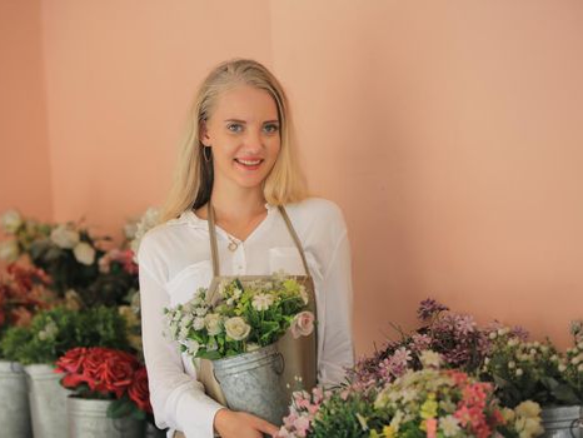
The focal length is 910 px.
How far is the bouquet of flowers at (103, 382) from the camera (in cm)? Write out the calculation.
Edges: (60, 383), (147, 383)
True span: about 23.9 cm
Apparent span = 147 - 60 = 87 px
Depth = focal length * true span / apparent span = 910 * 23.9 / 87 = 250.0 cm
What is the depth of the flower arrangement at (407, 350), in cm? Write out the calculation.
Edges: (350, 373), (485, 357)
True span: about 27.8 cm
Apparent span = sqrt((485 - 350)^2 + (373 - 357)^2) = 136 px
Depth = focal length * true span / apparent span = 910 * 27.8 / 136 = 186.0 cm
